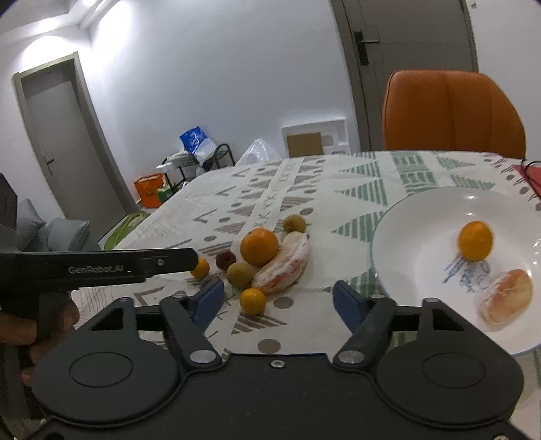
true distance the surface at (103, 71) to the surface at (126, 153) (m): 0.99
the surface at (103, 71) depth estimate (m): 1.78
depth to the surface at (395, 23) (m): 1.04
